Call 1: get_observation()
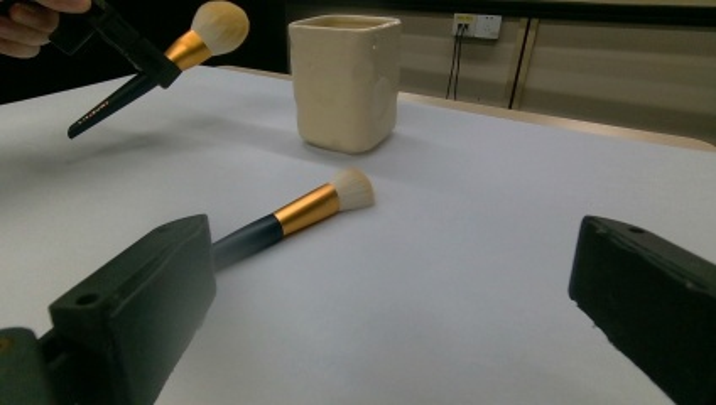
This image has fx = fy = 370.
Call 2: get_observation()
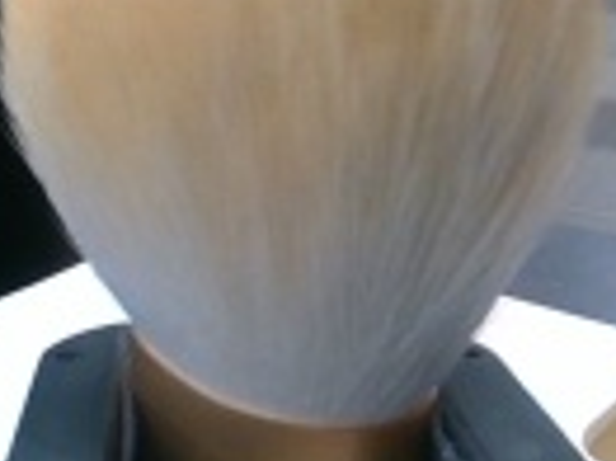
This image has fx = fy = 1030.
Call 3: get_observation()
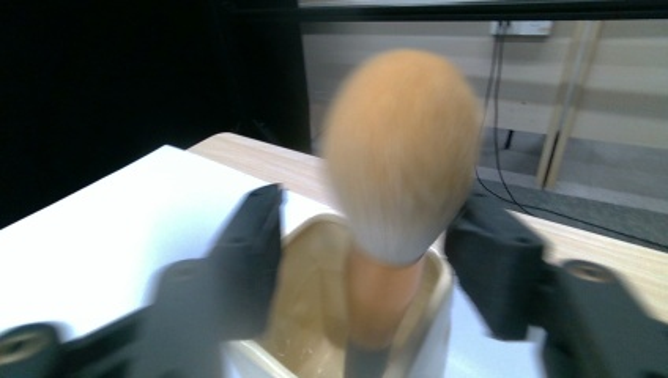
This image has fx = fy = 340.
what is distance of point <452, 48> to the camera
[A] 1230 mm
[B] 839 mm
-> A
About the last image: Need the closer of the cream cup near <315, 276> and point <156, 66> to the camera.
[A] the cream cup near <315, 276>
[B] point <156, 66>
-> A
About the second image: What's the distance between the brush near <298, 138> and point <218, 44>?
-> 8 mm
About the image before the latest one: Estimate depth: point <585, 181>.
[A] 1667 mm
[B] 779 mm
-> A
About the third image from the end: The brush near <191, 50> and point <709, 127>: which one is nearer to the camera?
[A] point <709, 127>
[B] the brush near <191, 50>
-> B
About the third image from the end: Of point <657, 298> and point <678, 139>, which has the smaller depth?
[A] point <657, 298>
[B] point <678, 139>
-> A
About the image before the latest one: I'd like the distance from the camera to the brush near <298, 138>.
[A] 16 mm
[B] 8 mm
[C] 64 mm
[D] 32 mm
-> C
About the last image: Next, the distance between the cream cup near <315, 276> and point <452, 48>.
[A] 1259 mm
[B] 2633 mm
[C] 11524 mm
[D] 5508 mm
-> A
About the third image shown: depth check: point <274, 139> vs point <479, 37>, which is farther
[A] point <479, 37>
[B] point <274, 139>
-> B
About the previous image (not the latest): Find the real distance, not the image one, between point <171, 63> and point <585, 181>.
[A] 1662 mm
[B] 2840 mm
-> A
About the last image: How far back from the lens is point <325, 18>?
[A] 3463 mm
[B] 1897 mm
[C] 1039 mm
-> C
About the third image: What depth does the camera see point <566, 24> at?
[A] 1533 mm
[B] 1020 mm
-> B
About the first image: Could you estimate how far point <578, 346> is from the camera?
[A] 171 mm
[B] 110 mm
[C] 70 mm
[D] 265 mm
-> A
